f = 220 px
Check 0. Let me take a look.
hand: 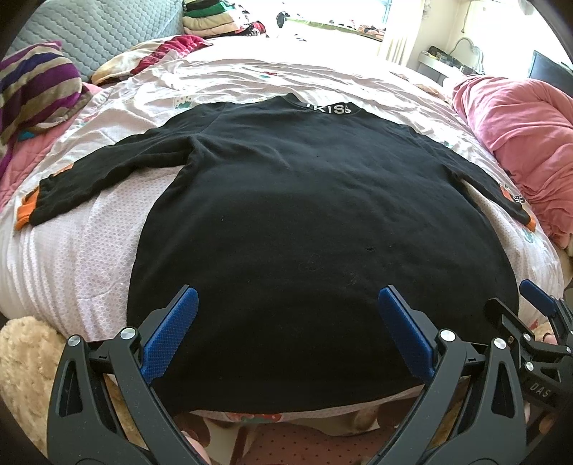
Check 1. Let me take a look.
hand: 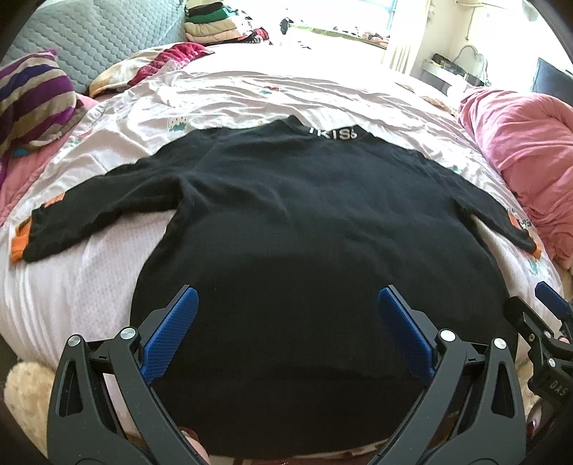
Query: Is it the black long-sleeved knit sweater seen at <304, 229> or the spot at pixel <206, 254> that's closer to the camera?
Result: The spot at pixel <206, 254>.
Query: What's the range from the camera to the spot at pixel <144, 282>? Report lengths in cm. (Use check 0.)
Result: 13.5 centimeters.
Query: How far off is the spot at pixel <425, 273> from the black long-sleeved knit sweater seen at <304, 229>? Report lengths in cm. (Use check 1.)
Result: 13.7 centimeters.
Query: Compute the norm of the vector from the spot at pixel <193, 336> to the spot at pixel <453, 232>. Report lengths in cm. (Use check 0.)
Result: 28.1 centimeters.
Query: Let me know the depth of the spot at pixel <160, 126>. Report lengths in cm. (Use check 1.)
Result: 34.2 centimeters.
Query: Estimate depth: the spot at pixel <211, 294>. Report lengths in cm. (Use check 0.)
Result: 14.1 centimeters.
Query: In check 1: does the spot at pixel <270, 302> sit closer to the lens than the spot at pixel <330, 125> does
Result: Yes.
